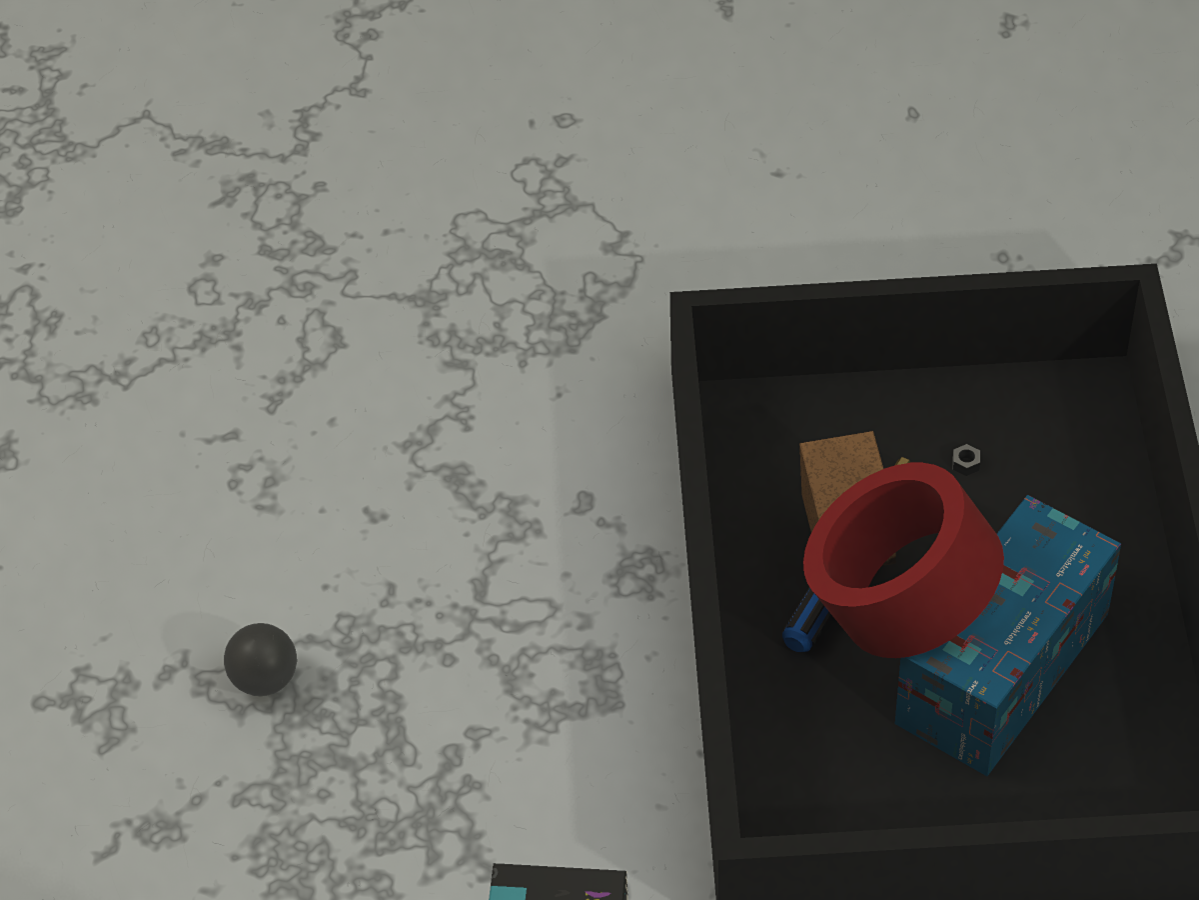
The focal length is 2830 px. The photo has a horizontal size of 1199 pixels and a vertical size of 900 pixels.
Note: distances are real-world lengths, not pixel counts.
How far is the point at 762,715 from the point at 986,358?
0.30 m

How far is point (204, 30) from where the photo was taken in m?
2.01

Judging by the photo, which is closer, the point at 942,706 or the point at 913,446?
the point at 942,706

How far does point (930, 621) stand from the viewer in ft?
5.07

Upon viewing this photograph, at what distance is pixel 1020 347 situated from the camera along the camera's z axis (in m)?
1.78

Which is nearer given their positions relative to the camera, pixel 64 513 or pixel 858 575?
pixel 858 575

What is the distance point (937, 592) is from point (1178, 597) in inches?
8.27

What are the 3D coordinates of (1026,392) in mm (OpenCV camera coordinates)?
(267, -36, 1774)

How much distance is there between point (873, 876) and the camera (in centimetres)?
151.3

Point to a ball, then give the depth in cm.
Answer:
(260,659), 162.5 cm

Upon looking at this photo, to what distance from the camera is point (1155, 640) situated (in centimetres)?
165.5

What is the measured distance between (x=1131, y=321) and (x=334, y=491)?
1.661 ft

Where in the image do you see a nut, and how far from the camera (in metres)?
(969, 454), 1.740 metres

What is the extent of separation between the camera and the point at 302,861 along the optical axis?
1.59m

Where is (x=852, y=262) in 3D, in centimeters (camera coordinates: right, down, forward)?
(16.5, -12.2, 185.1)

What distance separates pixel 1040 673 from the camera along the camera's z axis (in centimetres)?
159.4

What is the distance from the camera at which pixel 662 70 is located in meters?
1.97

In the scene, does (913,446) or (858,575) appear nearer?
(858,575)

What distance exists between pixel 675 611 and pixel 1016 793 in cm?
23.1
